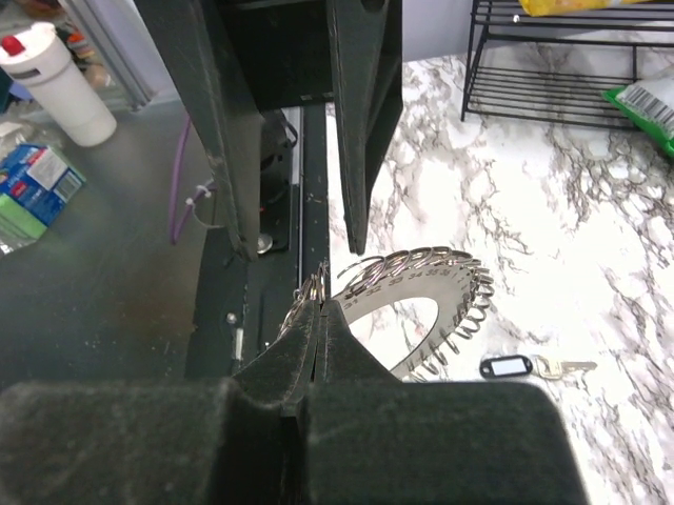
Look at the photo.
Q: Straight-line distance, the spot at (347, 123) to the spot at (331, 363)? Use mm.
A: It's about 78 millimetres.
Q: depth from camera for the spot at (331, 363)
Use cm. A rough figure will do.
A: Its depth is about 9 centimetres.
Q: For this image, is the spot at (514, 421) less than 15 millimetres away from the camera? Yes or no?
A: No
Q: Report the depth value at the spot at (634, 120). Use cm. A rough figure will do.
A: Looks like 49 centimetres.
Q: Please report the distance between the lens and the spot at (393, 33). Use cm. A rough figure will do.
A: Roughly 15 centimetres from the viewpoint.
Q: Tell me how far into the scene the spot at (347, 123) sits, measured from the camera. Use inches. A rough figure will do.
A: 5 inches, roughly.
